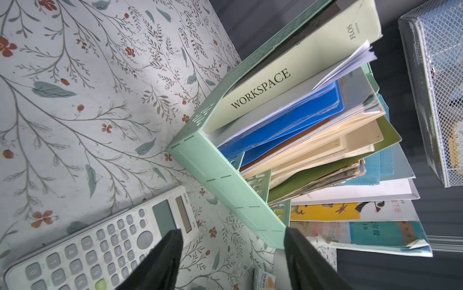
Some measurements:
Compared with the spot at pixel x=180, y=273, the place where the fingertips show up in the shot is higher.
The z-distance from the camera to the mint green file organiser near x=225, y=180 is 26cm.
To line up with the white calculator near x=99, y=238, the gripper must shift left.
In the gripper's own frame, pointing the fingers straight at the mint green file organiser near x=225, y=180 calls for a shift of 1cm left and 8cm down.
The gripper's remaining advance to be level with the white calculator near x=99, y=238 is 5cm.
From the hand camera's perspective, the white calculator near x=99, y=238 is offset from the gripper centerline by 7cm down.
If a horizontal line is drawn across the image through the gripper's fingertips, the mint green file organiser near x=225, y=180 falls above it.
